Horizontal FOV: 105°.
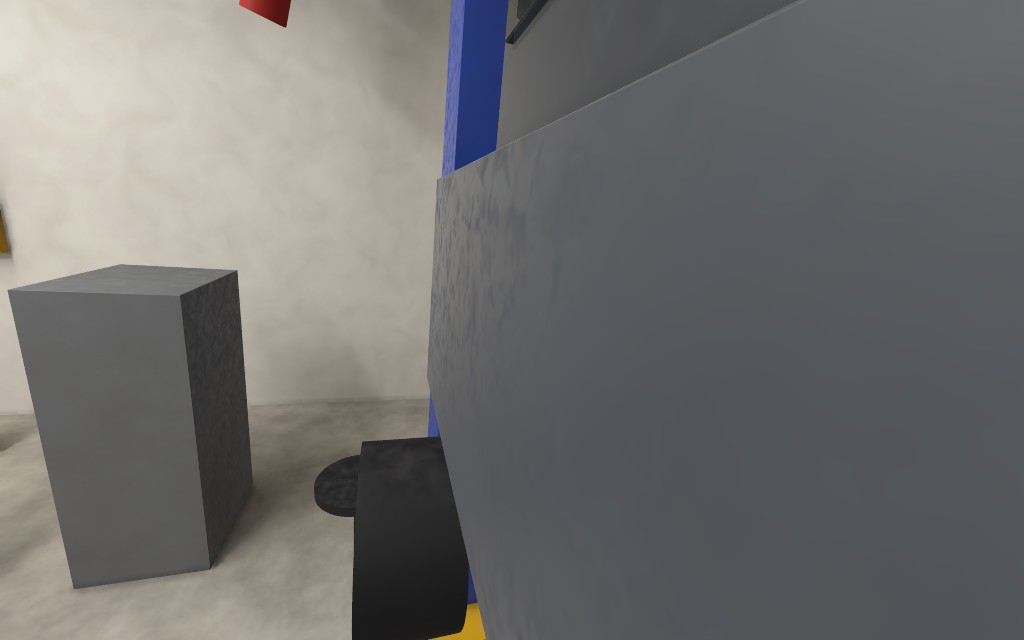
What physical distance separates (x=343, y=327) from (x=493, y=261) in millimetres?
3693

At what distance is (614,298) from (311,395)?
13.706 feet

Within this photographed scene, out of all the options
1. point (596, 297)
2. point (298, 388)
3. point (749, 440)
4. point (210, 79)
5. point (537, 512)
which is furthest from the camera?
point (298, 388)

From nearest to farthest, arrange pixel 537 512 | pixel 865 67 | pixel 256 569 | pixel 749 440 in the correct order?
pixel 865 67
pixel 749 440
pixel 537 512
pixel 256 569

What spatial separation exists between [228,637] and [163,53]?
3694mm

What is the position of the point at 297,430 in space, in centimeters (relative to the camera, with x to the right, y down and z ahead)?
(-180.6, 93.0, 333.9)

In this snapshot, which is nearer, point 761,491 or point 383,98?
point 761,491

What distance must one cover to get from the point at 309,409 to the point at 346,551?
1.794 metres

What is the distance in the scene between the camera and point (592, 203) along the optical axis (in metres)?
0.184

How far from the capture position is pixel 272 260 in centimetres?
338.4

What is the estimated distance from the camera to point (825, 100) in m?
0.086

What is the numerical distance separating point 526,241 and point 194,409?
2.206 metres

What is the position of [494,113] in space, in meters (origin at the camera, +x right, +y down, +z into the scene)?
(-0.060, -0.709, 1.361)

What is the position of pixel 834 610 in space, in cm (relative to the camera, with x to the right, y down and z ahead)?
(6.7, 6.1, 8.3)

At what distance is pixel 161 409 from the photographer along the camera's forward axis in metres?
1.784

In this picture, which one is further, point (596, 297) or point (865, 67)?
point (596, 297)

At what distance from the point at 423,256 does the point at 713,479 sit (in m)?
3.785

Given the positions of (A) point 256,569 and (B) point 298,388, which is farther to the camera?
(B) point 298,388

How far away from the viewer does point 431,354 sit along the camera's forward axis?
807mm

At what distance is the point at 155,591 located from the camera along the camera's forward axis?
1913mm

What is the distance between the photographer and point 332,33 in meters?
3.083

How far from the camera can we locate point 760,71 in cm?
10.2

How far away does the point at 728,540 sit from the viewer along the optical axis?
108 mm
